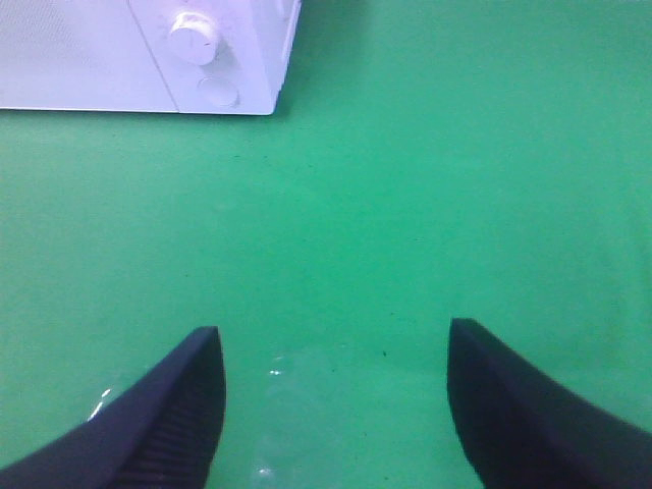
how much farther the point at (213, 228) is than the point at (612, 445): 36 cm
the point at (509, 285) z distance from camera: 39 cm
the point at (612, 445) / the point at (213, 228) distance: 39 cm
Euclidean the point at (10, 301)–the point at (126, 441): 41 cm
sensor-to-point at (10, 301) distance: 42 cm
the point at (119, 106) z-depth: 48 cm
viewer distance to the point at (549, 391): 9 cm
